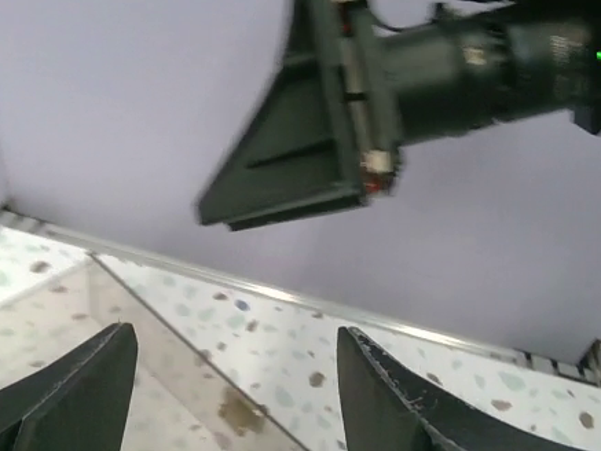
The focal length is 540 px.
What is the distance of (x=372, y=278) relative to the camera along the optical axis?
2.061 feet

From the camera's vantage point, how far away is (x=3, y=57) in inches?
21.73

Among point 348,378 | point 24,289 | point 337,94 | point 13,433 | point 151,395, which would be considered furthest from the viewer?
point 24,289

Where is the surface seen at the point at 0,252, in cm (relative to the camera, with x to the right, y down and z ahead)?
(-34.3, 3.0, 58.8)

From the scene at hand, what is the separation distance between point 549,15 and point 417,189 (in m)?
0.298

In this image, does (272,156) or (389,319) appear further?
(389,319)

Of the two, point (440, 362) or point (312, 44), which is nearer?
point (312, 44)

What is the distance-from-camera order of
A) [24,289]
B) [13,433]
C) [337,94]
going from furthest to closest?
[24,289]
[337,94]
[13,433]

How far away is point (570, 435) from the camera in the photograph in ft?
1.733

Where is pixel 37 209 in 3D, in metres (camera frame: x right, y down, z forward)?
(-0.344, -0.021, 0.679)

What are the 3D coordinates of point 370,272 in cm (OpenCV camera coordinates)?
(8.0, 5.5, 62.3)

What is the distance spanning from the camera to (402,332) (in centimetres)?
61.8

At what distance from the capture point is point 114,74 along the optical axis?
21.23 inches

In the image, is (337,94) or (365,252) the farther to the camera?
(365,252)

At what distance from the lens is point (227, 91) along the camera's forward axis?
525mm

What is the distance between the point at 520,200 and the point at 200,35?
1.124 feet

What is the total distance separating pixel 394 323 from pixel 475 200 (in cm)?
17.8

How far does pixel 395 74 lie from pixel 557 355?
0.512m

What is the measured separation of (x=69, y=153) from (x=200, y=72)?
0.677 feet

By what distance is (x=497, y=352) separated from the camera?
62.3cm

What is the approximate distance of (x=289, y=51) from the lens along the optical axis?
254 millimetres

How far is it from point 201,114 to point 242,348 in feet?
0.797

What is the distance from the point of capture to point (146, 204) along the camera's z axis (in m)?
0.634
